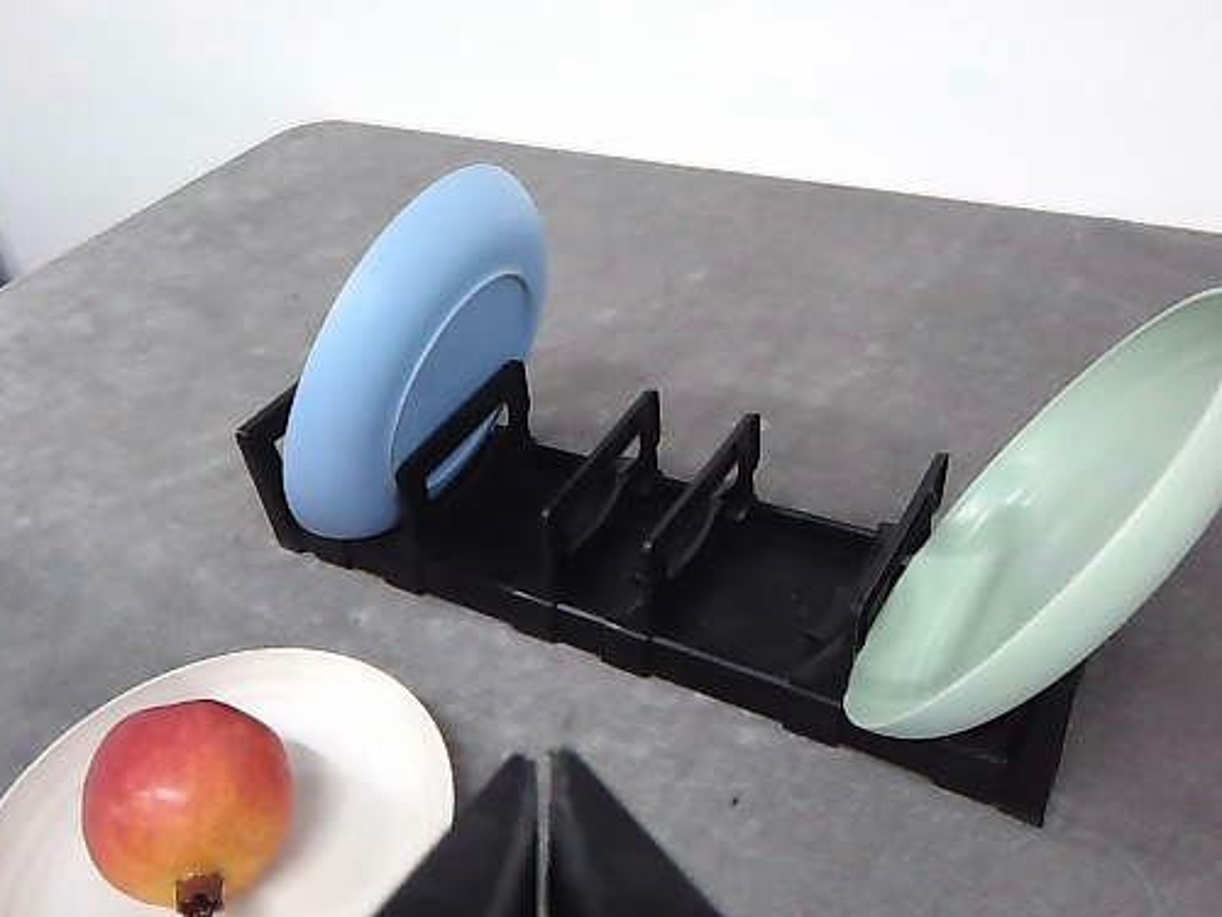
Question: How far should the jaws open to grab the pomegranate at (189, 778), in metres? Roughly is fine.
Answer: 0.08m

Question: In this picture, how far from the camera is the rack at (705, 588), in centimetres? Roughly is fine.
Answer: 53cm

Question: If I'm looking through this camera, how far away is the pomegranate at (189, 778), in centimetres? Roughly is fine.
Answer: 42cm

